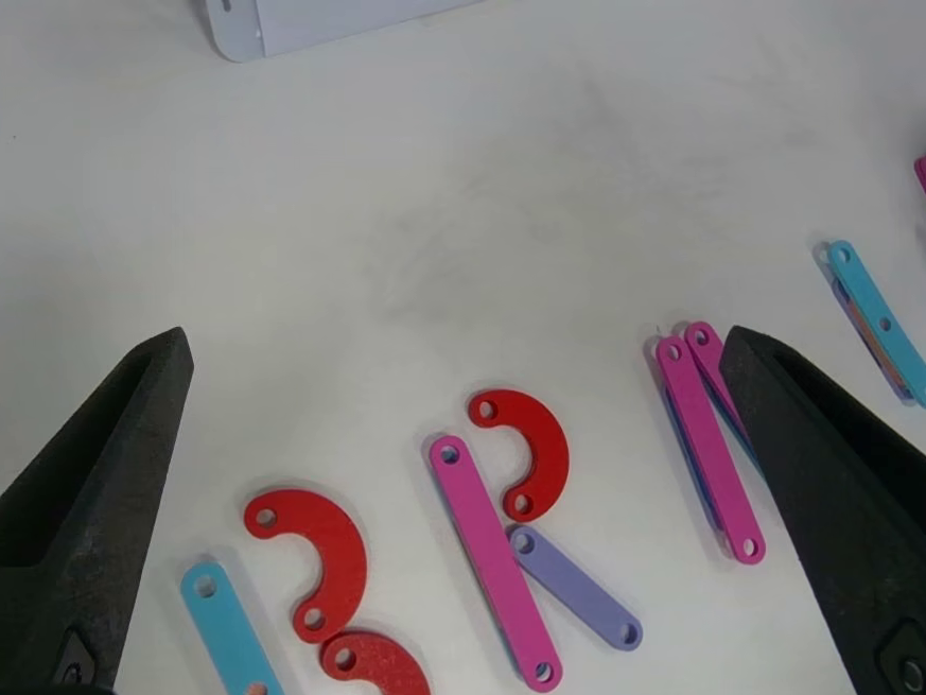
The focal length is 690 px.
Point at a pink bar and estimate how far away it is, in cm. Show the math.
Position in the image: (485, 542)
Endpoints: (441, 438), (549, 690)
Size in pixels = sqrt((549 - 441)^2 + (690 - 438)^2) = 274 px
Actual size ≈ 13.0 cm
Distance = focal length * actual size / size in pixels = 690 * 13.0 / 274 = 32.7 cm
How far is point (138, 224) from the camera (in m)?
0.334
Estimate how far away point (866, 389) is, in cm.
42.2
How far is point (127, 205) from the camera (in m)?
0.334
